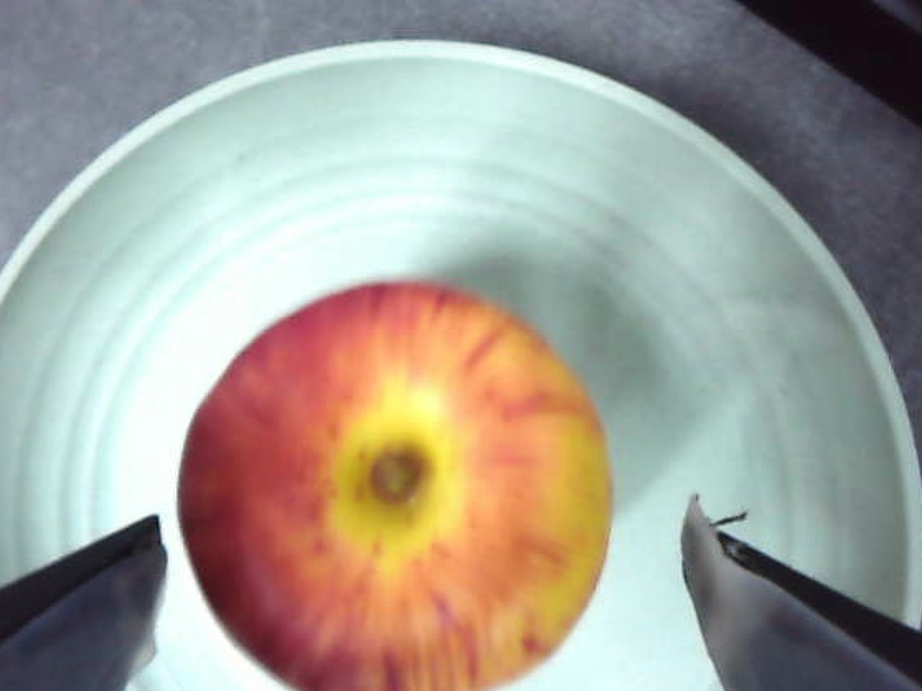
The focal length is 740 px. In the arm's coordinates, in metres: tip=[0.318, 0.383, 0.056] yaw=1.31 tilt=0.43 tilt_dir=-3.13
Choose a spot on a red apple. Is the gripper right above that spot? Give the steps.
Red apple: pixel (395, 497)
Going straight down, the gripper lands at: (431, 536)
Gap right in the image ~ -0.002 m
Gap up in the image ~ 0.010 m
Image right, in the arm's axes = (cos(yaw), sin(yaw)) = (cos(1.31), sin(1.31)) = (0.258, 0.966)
Image up, in the arm's axes = (-sin(yaw), cos(yaw)) = (-0.966, 0.258)
Move = gap right * image right + gap up * image up = -0.002 * (0.258, 0.966) + 0.010 * (-0.966, 0.258) = (-0.010, 0.001) m
Target = tip + move = (0.318, 0.383) + (-0.010, 0.001) = (0.308, 0.384) m
Distance to move = sqrt((-0.010)**2 + 0.001**2) = 0.010 m
Lined up (within 0.02 m)? 0.010 < 0.02, so yes
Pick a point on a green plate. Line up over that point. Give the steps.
Green plate: pixel (388, 165)
Going straight down, the gripper lands at: (431, 536)
Gap right in the image ~ -0.014 m
Gap up in the image ~ 0.079 m
Image right, in the arm's axes = (cos(yaw), sin(yaw)) = (cos(1.31), sin(1.31)) = (0.258, 0.966)
Image up, in the arm's axes = (-sin(yaw), cos(yaw)) = (-0.966, 0.258)
Move = gap right * image right + gap up * image up = -0.014 * (0.258, 0.966) + 0.079 * (-0.966, 0.258) = (-0.080, 0.007) m
Target = tip + move = (0.318, 0.383) + (-0.080, 0.007) = (0.238, 0.390) m
Distance to move = sqrt((-0.080)**2 + 0.007**2) = 0.080 m
Already lined up (within 0.02 m)? 0.080 >= 0.02, so no
